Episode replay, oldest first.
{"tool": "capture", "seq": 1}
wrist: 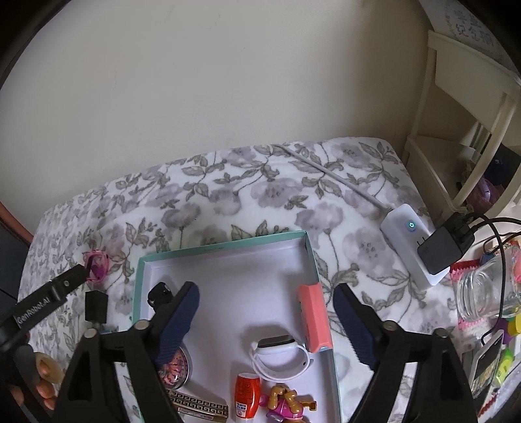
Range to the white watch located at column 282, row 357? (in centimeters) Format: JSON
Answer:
{"estimate_cm": 18.6}
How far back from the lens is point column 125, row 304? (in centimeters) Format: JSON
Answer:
{"estimate_cm": 24.1}
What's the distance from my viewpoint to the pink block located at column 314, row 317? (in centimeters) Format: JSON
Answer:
{"estimate_cm": 16.8}
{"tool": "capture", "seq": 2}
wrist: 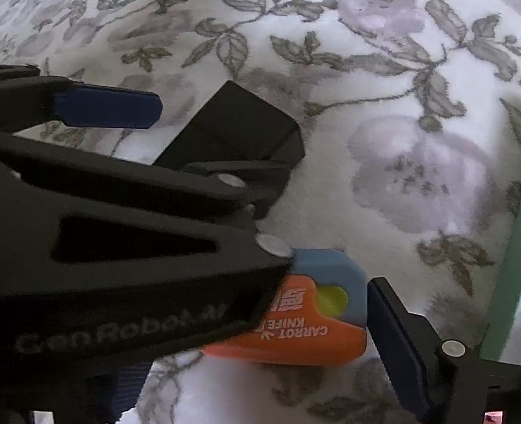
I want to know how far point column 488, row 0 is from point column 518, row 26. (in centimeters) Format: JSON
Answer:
{"estimate_cm": 3.1}
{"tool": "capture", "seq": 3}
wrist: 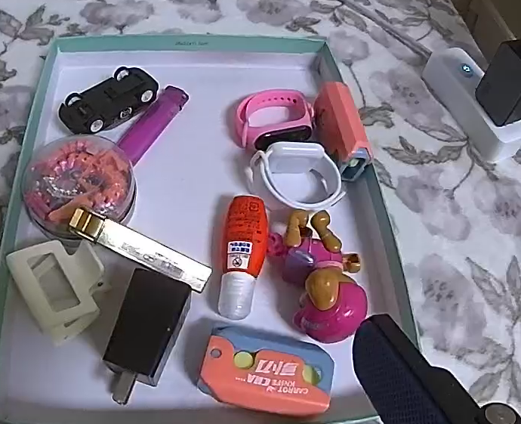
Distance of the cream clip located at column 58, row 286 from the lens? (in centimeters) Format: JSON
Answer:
{"estimate_cm": 23.3}
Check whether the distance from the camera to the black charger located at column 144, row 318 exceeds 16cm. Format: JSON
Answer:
{"estimate": true}
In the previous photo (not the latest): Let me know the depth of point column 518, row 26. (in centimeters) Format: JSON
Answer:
{"estimate_cm": 15.4}
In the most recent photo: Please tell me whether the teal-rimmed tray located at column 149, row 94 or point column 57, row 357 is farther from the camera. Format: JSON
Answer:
{"estimate": "teal-rimmed tray located at column 149, row 94"}
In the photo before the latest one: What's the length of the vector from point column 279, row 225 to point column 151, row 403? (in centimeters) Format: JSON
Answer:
{"estimate_cm": 9.7}
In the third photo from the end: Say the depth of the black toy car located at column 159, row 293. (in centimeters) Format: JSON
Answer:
{"estimate_cm": 21.7}
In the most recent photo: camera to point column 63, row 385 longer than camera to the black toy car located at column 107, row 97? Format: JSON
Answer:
{"estimate": false}
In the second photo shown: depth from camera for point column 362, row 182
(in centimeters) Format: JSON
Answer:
{"estimate_cm": 14.2}
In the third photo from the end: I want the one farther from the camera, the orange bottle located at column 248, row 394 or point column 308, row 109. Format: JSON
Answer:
{"estimate": "point column 308, row 109"}
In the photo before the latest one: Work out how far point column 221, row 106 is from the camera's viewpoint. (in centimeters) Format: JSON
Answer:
{"estimate_cm": 13.6}
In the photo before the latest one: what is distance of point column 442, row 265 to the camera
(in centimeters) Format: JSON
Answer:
{"estimate_cm": 12.1}
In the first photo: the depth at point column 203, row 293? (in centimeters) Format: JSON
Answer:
{"estimate_cm": 23.6}
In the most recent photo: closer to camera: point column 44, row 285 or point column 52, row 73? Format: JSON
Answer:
{"estimate": "point column 44, row 285"}
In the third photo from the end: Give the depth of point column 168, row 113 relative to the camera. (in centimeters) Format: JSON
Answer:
{"estimate_cm": 31.5}
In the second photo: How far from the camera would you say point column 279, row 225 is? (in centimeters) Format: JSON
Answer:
{"estimate_cm": 14.2}
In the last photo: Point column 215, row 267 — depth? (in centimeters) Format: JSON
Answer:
{"estimate_cm": 28.2}
